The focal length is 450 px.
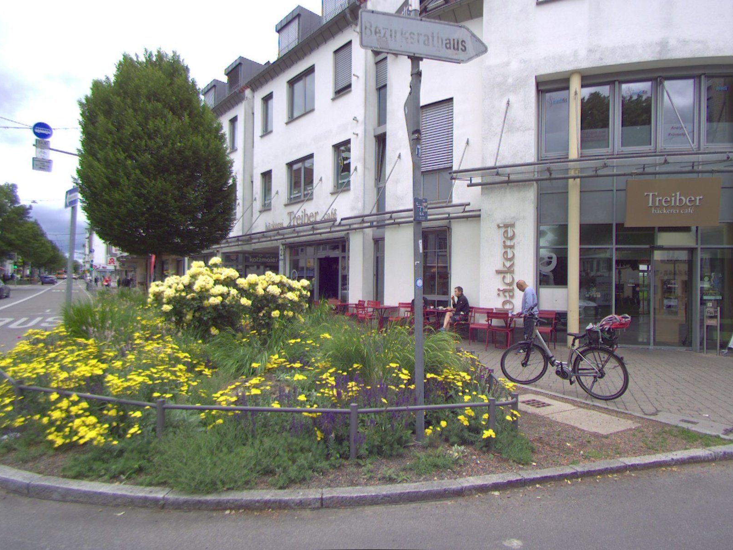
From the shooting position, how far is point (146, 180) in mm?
13266

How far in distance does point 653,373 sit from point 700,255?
5.78 metres

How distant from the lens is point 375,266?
15.0m

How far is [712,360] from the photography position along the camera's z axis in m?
8.70

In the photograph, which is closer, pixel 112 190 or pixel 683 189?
pixel 683 189

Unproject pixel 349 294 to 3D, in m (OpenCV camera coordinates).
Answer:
(-0.56, 0.63, 14.89)

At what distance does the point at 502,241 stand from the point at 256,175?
1282cm

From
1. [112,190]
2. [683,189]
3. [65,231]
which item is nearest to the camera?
[65,231]

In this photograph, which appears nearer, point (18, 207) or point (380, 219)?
point (380, 219)

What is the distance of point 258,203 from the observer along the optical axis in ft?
66.4

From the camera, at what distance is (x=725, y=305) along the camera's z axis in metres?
10.3

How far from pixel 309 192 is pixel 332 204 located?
1598mm

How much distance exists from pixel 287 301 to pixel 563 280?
266 inches

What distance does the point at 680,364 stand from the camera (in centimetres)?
829

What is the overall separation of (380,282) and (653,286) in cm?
753

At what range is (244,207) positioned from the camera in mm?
21694

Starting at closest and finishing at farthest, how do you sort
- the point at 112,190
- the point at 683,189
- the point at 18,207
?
the point at 683,189
the point at 112,190
the point at 18,207

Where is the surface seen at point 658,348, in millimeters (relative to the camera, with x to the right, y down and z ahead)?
(6552, 1590, 9986)

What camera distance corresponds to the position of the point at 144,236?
1411 cm

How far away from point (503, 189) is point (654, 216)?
3304 millimetres

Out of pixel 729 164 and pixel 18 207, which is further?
pixel 18 207

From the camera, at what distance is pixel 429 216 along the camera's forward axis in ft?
40.1

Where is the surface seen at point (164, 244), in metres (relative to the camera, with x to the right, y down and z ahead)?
(-6.57, -0.94, 14.84)
